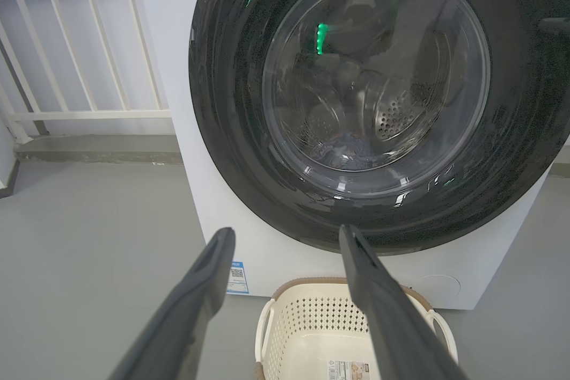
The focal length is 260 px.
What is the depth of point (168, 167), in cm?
117.9
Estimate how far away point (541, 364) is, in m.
0.45
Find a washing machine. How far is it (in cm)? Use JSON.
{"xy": [375, 113], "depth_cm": 37.7}
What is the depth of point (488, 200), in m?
0.35
